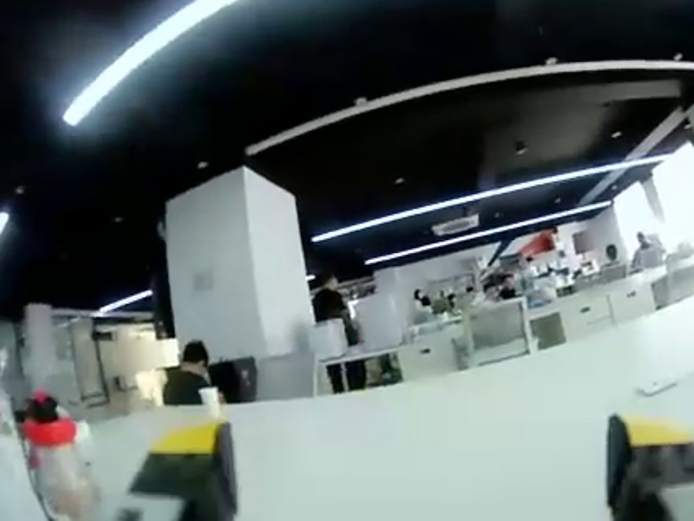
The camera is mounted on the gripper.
| depth to pixel (510, 283) | 14.2 feet |
| point-to-point distance pixel (505, 172)–pixel (373, 97) | 8.3 feet |
| pixel (505, 172)/pixel (487, 123) closer to camera | Pixel (487, 123) |
| camera range to pixel (244, 463) | 1.8 feet |
| more remote of pixel (373, 97) and pixel (618, 267) | Pixel (618, 267) |
| depth reading for pixel (552, 4) | 5.9 feet |
